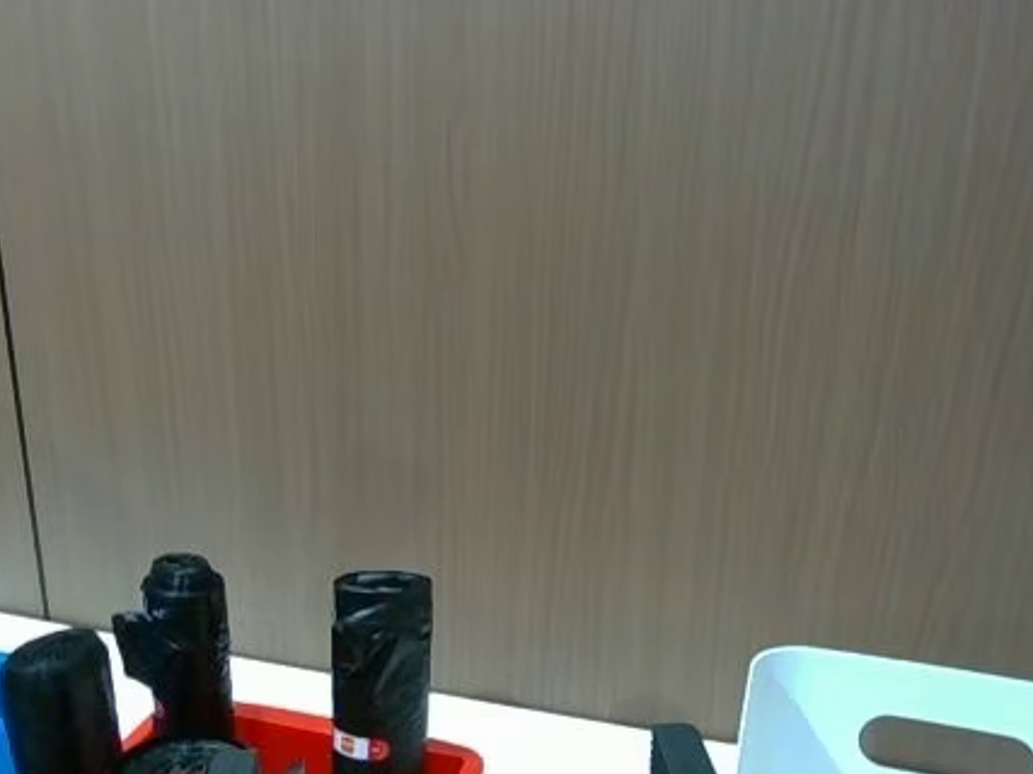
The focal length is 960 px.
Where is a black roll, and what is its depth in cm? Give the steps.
Location: (383, 610)
Edge pixels: (335, 742), (422, 746)
Span in the image = sqrt((422 - 335)^2 + (746 - 742)^2) = 87 px
Real span ≈ 4.0 cm
Depth = focal length * real span / span in the image = 960 * 4.0 / 87 = 44.1 cm
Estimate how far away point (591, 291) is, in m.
0.54
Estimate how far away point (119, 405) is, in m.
0.67
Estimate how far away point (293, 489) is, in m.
0.64
